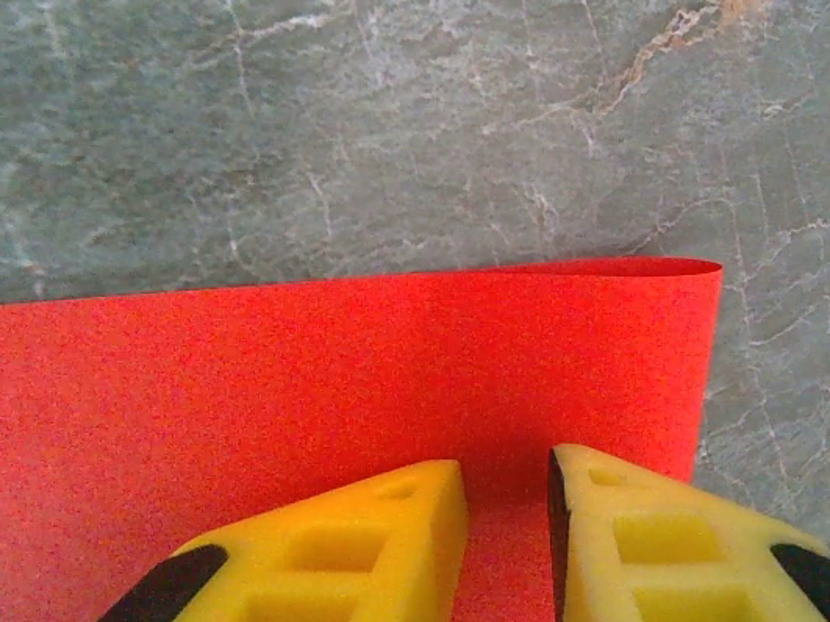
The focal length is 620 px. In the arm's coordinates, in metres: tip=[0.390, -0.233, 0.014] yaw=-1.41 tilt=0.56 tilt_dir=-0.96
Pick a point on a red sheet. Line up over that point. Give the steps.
Red sheet: at (163, 418)
Going straight down, the gripper lands at: (499, 479)
Gap right in the picture ≈ -0.043 m
Gap up in the picture ≈ 0.020 m
Picture right, in the arm's axes = (cos(yaw), sin(yaw)) = (cos(-1.41), sin(-1.41)) = (0.160, -0.987)
Picture up, in the arm's axes = (-sin(yaw), cos(yaw)) = (0.987, 0.160)
Move = gap right · picture right + gap up · picture up = -0.043 · (0.160, -0.987) + 0.020 · (0.987, 0.160) = (0.013, 0.046) m
Target = tip + move = (0.390, -0.233) + (0.013, 0.046) = (0.403, -0.187) m
Length of the move = √(0.013² + 0.046²) = 0.048 m
Lined up before the move (within 0.02 m)? 0.048 ≥ 0.02, so no
